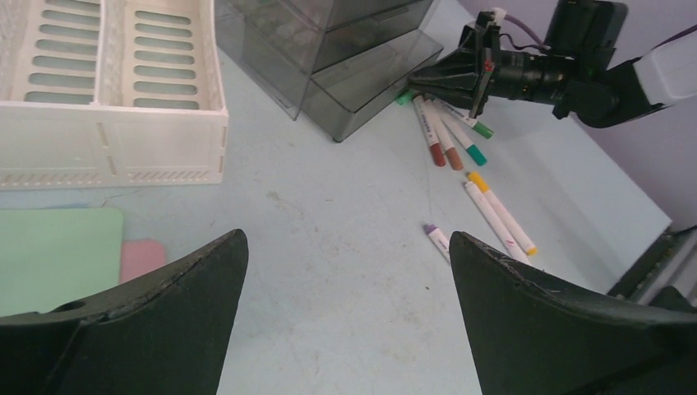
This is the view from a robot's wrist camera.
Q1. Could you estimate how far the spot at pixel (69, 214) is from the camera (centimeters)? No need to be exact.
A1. 26 cm

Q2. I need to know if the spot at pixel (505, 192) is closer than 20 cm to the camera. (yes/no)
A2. no

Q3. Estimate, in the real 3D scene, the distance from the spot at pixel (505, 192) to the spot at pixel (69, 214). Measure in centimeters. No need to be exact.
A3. 46 cm

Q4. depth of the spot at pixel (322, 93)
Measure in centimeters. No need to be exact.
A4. 37 cm

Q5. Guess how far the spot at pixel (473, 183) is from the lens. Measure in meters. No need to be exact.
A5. 0.44 m

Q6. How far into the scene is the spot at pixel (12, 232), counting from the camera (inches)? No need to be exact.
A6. 10 in

